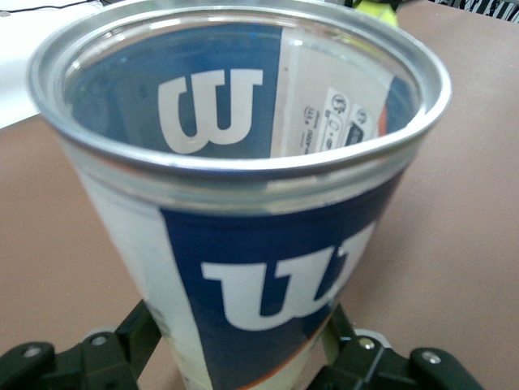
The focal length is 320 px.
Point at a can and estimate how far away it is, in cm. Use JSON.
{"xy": [240, 136], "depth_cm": 15.2}
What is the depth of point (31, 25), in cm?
60.6
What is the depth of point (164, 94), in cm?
12.5
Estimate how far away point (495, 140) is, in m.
0.428
